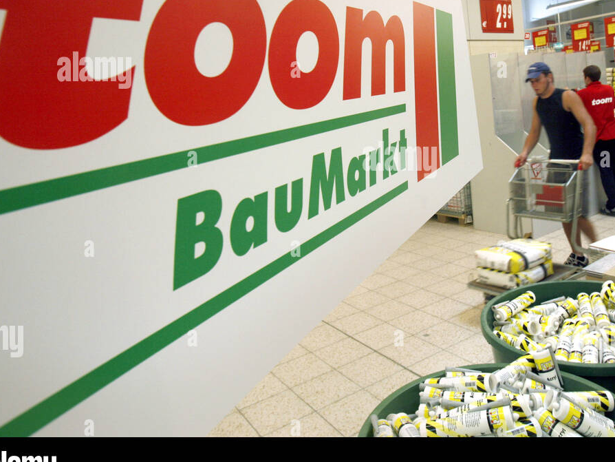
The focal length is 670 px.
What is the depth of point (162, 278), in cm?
172.4
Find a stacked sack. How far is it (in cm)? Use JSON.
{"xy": [514, 263], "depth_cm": 490.7}
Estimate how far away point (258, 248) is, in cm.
194.9
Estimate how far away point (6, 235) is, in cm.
152.0
